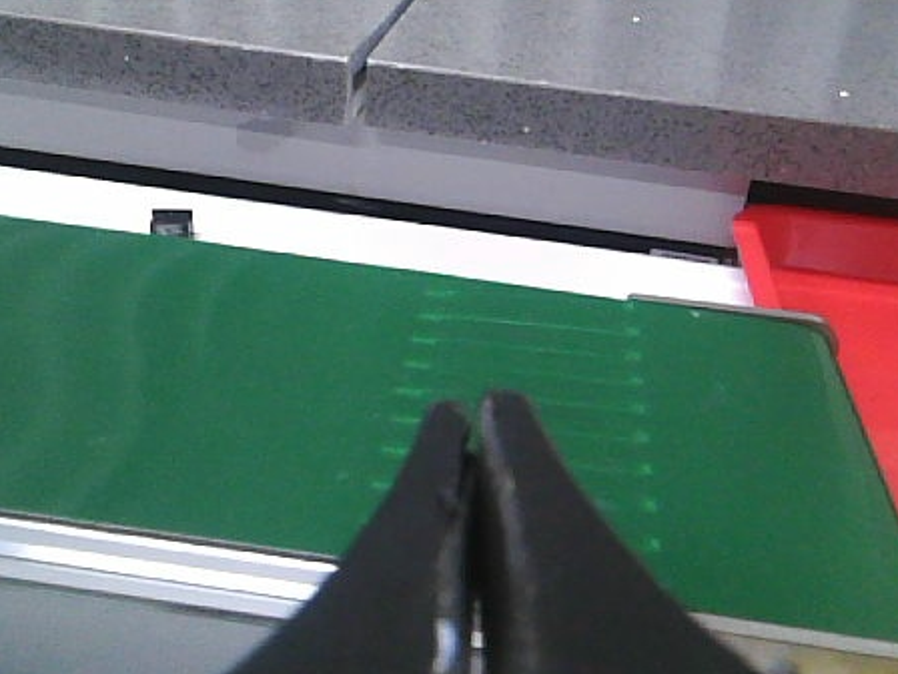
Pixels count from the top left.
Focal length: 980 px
How much approach distance remains between the fingertips and the green conveyor belt? (Unit: centimetres) Leave out the unit. -> 17.2
Right or left: which way to slide the gripper toward the green conveyor belt? -> left
